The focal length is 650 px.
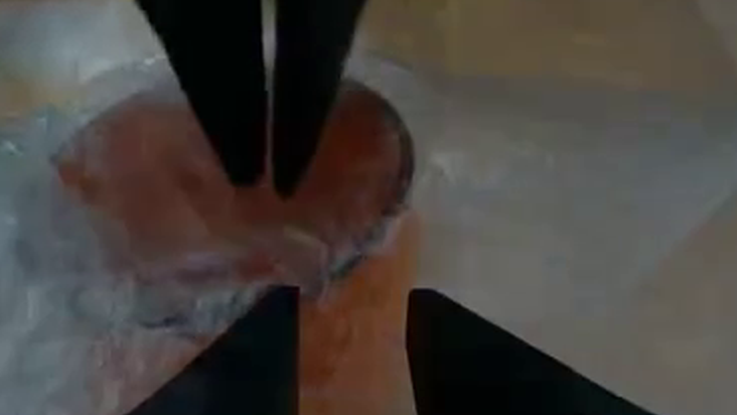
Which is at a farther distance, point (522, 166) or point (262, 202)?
point (522, 166)

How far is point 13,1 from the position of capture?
0.489 metres

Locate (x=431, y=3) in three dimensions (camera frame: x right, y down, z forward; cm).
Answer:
(3.7, -12.4, 40.2)

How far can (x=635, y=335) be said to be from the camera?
225 millimetres

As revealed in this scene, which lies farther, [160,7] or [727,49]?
[727,49]

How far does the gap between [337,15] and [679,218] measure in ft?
0.628

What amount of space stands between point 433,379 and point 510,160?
21.1 centimetres

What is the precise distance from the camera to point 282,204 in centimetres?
14.2

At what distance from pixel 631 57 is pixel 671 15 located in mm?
47

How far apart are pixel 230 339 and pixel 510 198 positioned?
209 millimetres

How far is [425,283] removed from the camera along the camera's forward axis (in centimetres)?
24.8

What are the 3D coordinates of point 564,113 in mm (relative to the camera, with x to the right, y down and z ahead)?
(89, -43, 312)

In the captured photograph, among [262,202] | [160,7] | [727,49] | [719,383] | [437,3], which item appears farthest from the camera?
[437,3]

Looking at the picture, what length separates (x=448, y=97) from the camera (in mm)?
331

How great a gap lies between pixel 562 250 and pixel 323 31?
16.4 centimetres

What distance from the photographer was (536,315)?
0.768 feet

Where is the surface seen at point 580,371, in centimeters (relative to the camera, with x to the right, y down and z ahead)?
(6.7, 5.2, 21.7)

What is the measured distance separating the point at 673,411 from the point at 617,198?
0.092 metres

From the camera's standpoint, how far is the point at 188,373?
7.1 cm

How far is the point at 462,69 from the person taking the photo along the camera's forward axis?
13.69 inches

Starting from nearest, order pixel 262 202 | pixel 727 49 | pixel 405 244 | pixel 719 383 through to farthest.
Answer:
pixel 262 202 → pixel 719 383 → pixel 405 244 → pixel 727 49

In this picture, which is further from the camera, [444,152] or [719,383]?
[444,152]

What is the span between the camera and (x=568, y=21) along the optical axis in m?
0.370
